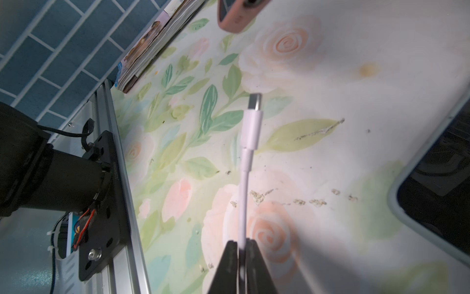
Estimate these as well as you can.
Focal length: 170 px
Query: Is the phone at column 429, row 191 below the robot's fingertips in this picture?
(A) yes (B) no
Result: (B)
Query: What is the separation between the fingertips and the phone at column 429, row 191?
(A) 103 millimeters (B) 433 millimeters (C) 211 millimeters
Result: (A)
